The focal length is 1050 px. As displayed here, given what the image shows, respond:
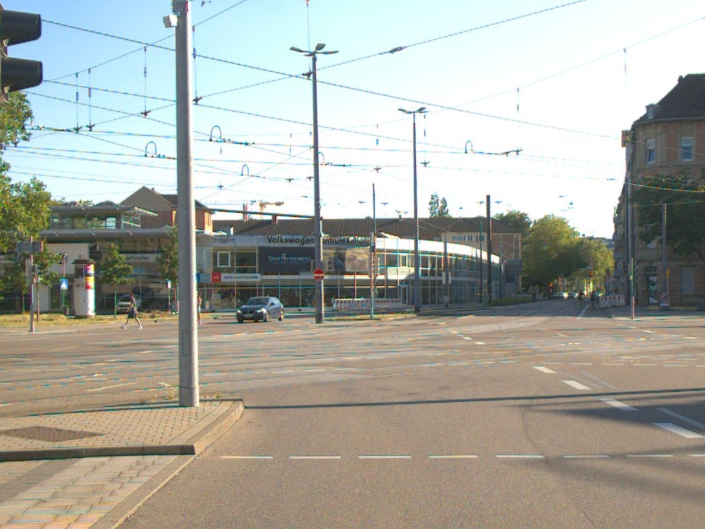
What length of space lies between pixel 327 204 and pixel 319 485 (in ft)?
153

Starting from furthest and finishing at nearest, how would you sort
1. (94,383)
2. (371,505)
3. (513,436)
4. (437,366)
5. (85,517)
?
(437,366) → (94,383) → (513,436) → (371,505) → (85,517)

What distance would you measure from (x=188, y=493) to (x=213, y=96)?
15.0 meters

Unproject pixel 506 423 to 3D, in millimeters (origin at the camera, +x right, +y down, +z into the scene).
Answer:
(1981, 1939, 13320)

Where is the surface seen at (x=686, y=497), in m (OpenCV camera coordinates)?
(2.69, 1.79, 8.29)

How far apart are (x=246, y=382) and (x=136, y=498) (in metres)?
10.7

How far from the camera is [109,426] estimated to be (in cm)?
1157

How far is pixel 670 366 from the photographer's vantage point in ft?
73.9

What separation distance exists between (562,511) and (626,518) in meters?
0.46

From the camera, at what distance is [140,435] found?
10.7 m

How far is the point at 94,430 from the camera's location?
11376mm

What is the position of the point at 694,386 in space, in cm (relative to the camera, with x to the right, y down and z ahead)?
(607, 206, 1836)

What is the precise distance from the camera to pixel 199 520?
724 centimetres

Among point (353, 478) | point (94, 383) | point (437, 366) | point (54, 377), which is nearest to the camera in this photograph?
point (353, 478)

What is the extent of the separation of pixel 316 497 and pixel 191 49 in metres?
7.32

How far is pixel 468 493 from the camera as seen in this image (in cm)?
850

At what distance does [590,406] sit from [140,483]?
8.42 meters

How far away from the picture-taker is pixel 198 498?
807cm

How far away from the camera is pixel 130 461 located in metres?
9.68

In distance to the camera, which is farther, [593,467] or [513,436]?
[513,436]

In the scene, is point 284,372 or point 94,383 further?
point 284,372

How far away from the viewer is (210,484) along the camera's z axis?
8589 mm

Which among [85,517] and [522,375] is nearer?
[85,517]
